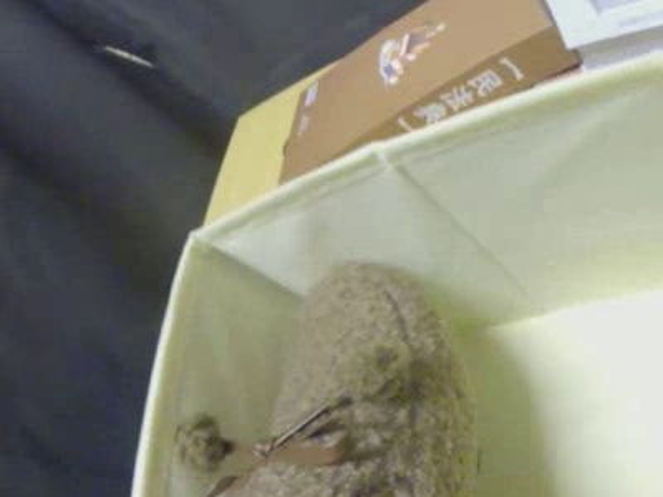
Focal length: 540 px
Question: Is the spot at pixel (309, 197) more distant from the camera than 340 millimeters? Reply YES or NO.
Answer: NO

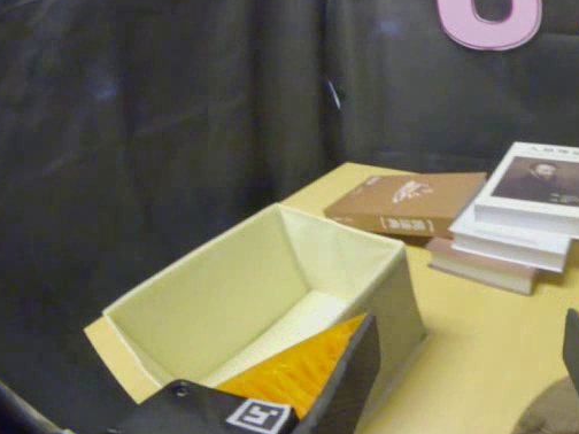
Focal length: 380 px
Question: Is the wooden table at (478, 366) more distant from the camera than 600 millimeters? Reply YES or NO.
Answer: NO

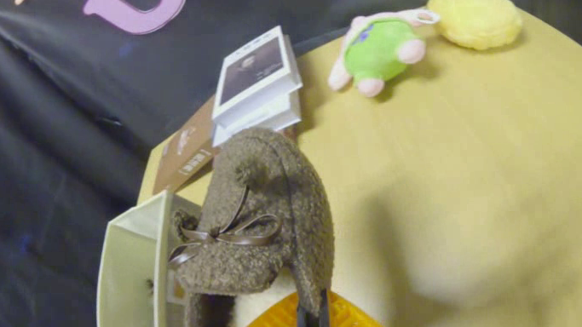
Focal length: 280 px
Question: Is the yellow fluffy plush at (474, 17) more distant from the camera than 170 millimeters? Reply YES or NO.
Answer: YES

